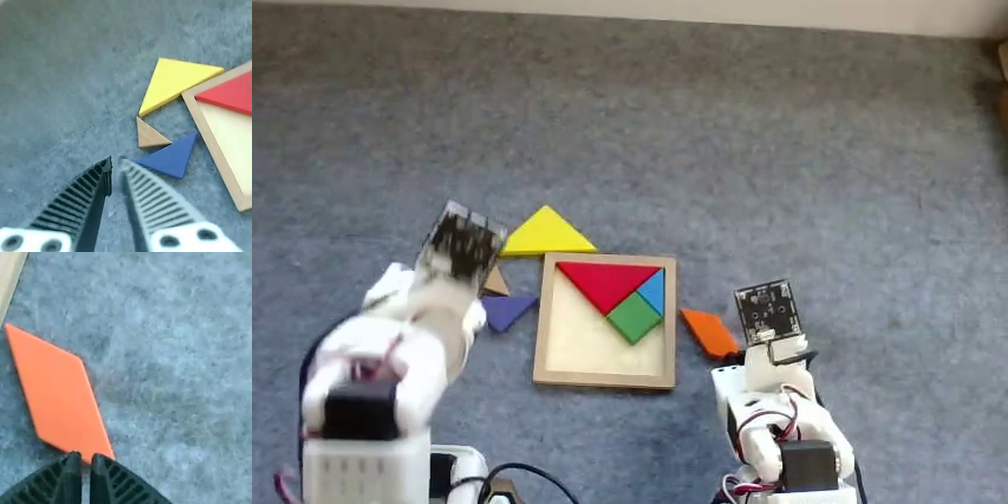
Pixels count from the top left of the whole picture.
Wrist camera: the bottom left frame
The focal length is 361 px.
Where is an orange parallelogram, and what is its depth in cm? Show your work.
Position in the image: (58, 391)
Endpoints: (26, 402), (89, 380)
Span in the image = sqrt((89 - 26)**2 + (402 - 380)**2) = 67 px
Physical span ~ 2.5 cm
Distance from the camera = focal length * physical span / span in the image = 361 * 2.5 / 67 = 13.5 cm
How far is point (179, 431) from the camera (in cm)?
15.0
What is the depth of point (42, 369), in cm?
13.9
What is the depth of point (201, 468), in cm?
14.8
